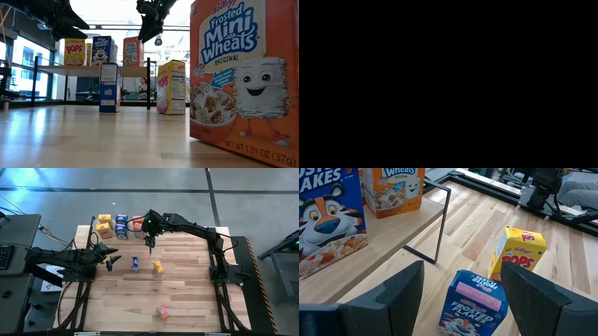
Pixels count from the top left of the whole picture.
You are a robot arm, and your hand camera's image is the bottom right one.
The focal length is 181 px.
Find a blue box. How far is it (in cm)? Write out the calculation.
Location: (472, 304)
Opposite edges: (445, 299), (505, 317)
Size in pixels = sqrt((505 - 445)**2 + (317 - 299)**2) = 63 px
Actual size ~ 7.5 cm
Depth = focal length * actual size / size in pixels = 181 * 7.5 / 63 = 21.5 cm
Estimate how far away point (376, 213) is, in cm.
23.7
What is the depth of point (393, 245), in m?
0.219
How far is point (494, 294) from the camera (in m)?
0.215
